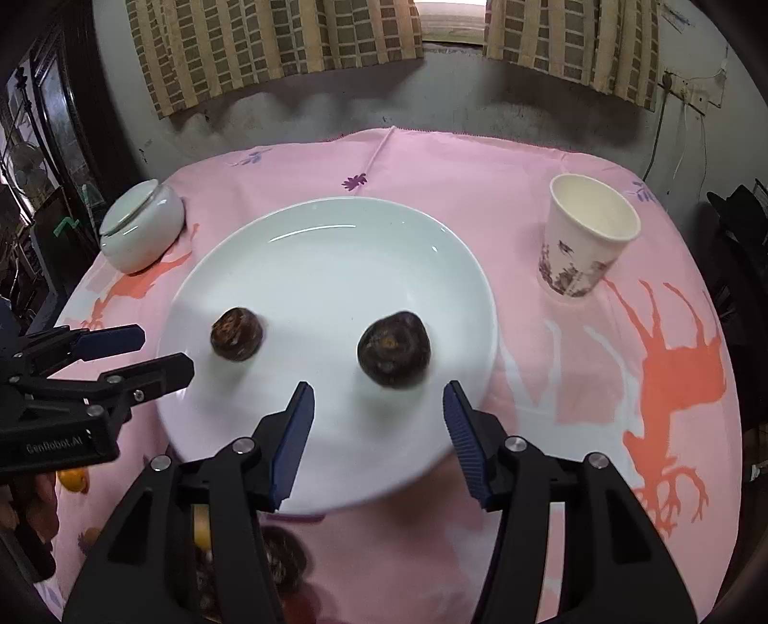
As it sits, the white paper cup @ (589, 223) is 8cm tall.
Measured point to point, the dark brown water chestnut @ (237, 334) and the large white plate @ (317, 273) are 9cm apart.
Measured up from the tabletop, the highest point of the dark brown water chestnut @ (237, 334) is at 2cm.
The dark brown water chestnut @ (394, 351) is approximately 4cm in width.
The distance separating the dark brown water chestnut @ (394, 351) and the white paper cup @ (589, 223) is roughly 18cm.
